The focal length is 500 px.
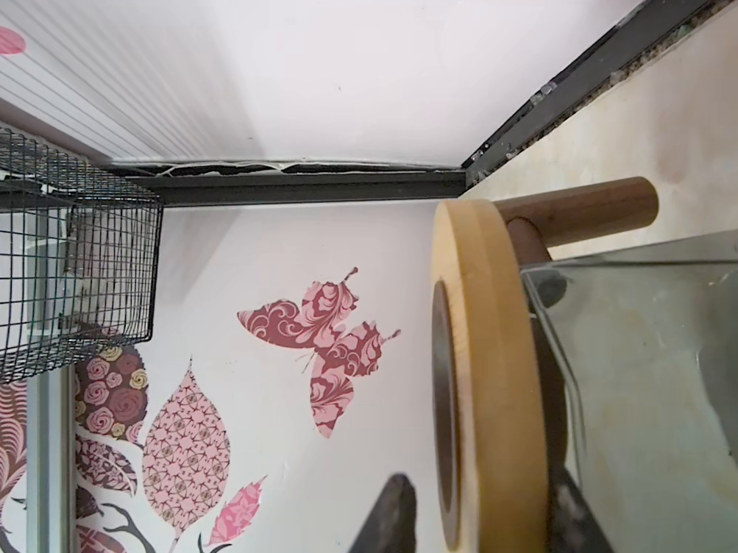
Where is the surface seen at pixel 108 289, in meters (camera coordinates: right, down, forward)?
(-0.263, 0.007, 0.602)

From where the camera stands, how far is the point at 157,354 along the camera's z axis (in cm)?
64.0

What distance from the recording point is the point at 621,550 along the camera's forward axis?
0.090 meters

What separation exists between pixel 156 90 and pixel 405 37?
0.204 meters

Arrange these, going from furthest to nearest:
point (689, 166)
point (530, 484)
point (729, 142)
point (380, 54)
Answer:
1. point (380, 54)
2. point (689, 166)
3. point (729, 142)
4. point (530, 484)

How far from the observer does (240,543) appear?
0.649m

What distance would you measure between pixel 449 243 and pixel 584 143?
19.0 centimetres

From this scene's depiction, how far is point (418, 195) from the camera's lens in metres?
0.631

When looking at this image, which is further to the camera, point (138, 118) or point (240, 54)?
point (138, 118)

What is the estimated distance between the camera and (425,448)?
65.2 centimetres

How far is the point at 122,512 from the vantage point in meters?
0.643

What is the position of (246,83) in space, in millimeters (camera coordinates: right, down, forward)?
(-87, -136, 383)

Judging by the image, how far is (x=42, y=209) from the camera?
1.970 feet

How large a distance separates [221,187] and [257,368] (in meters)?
0.204

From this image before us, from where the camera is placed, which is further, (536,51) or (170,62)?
(170,62)

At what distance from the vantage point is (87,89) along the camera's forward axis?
401 millimetres

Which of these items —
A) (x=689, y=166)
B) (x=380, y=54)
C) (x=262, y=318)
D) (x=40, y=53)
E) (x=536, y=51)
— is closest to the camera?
(x=689, y=166)

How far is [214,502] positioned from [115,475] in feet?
0.350

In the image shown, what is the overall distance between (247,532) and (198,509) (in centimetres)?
5.9

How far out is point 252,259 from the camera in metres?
0.641

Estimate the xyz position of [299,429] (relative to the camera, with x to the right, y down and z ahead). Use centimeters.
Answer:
(-7.3, 16.7, 64.9)

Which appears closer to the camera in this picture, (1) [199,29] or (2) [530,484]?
(2) [530,484]
